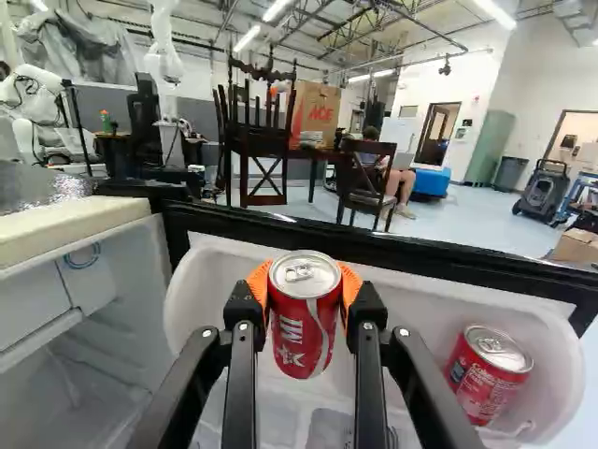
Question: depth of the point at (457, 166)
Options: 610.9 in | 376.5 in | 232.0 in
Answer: 232.0 in

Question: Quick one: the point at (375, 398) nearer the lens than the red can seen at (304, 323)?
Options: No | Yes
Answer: Yes

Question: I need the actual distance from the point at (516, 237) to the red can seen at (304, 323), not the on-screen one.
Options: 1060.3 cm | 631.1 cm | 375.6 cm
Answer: 375.6 cm

